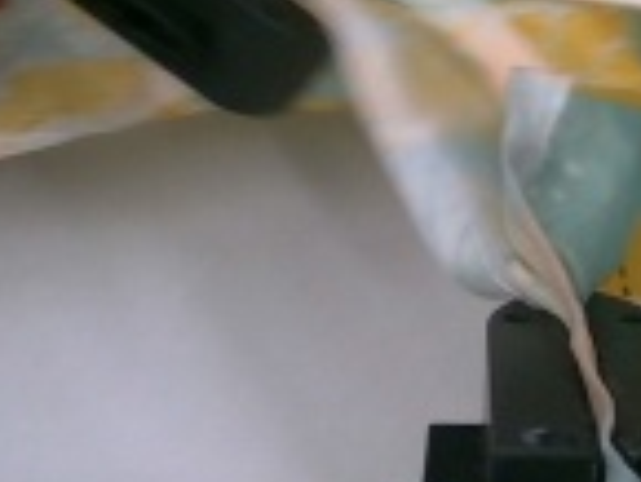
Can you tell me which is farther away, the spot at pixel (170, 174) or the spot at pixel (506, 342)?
The spot at pixel (170, 174)
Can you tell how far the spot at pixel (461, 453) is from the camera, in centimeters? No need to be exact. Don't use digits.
Nine centimetres
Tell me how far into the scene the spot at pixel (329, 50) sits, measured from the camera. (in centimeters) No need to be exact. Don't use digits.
Fifteen centimetres
